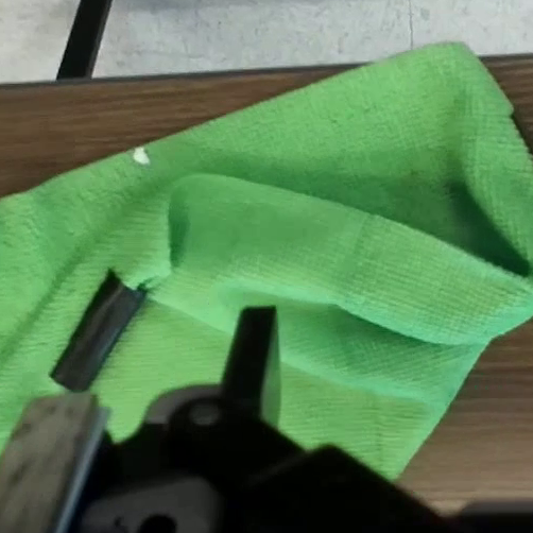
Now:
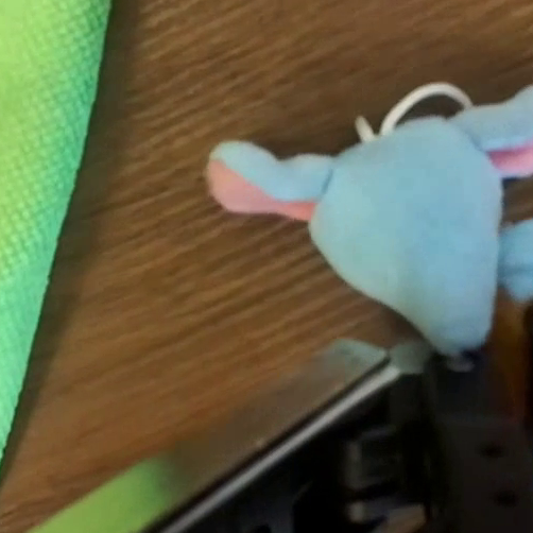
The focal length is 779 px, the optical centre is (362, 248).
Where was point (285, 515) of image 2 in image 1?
on the gripper
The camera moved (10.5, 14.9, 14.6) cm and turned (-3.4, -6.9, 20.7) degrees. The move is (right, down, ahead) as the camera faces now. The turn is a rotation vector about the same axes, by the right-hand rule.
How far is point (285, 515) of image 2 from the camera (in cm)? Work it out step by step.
In image 1: it moves with the camera, so can't triangulate
Depth by eye ≈ 10.6 cm
